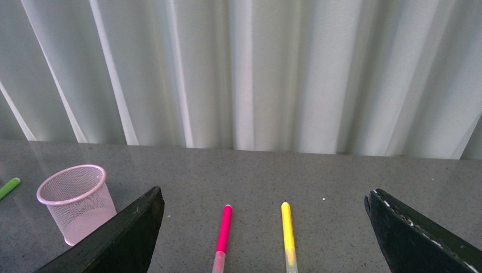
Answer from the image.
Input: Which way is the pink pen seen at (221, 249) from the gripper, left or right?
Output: left
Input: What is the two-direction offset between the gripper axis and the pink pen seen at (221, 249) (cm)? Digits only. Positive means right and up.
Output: -3.6, -27.1
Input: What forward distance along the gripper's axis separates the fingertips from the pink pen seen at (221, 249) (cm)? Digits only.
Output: 14.0
